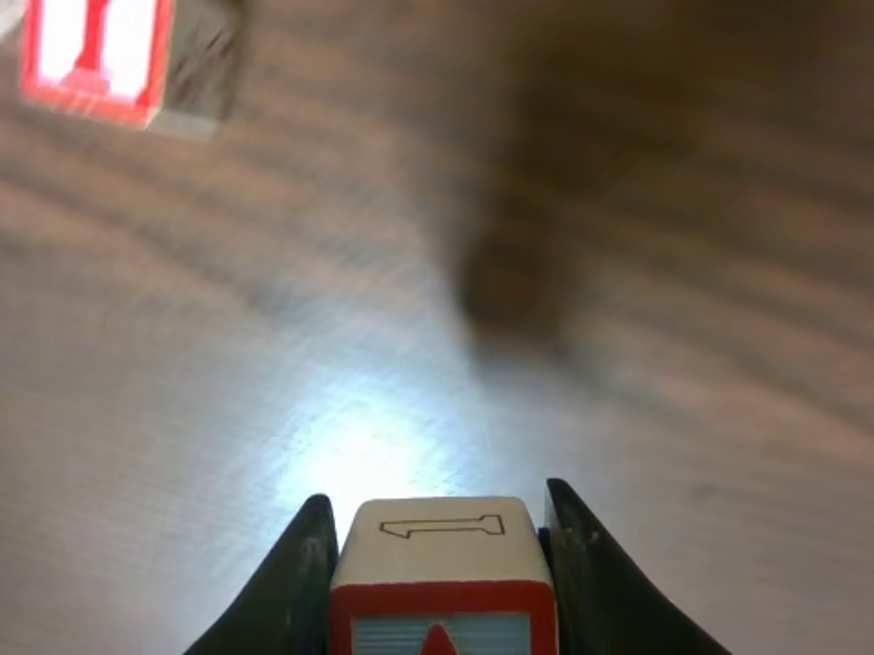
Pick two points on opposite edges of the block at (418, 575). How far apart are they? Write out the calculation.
True size ≈ 2.8 cm
Endpoints: (334, 575), (548, 575)
Apparent size = 548 − 334 = 214 px
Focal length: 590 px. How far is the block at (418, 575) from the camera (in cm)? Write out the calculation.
Depth = focal length × true size / apparent size = 590 × 2.8 / 214 = 7.7 cm
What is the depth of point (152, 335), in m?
0.161
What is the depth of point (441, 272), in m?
0.148
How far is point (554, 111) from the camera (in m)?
0.137
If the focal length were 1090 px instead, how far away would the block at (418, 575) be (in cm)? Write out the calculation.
Depth = focal length × true size / apparent size = 1090 × 2.8 / 214 = 14.3 cm
